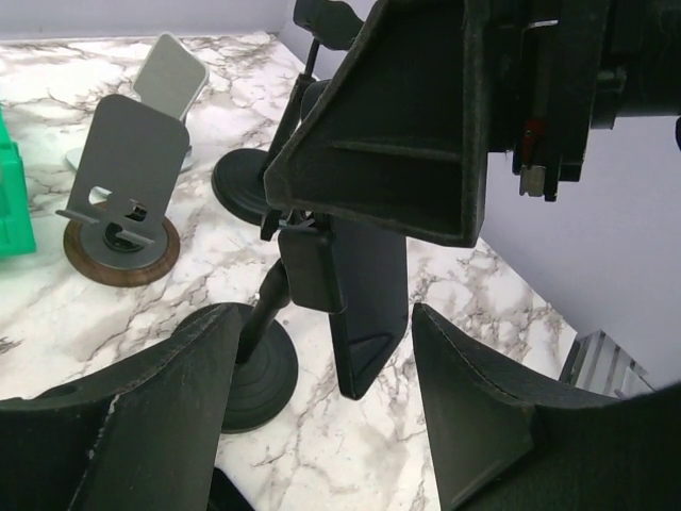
**Question:** For this image, determine the depth of the surface at (148, 226). Answer in millimeters.
**Answer:** 325 millimetres

**Question:** Please report the distance between the lens and the surface at (324, 150). Answer in millimeters.
**Answer:** 134 millimetres

**Question:** Camera-to-surface at (278, 394) range (millimeters)?
**Answer:** 348 millimetres

**Question:** Work out which of the surface at (39, 83) and the surface at (572, 405) is closer to the camera.
**Answer:** The surface at (572, 405)

**Question:** Say the depth of the surface at (136, 464). Answer in millimeters.
**Answer:** 74 millimetres

**Question:** The surface at (135, 475) is how far from the camera (millimeters)?
**Answer:** 74 millimetres

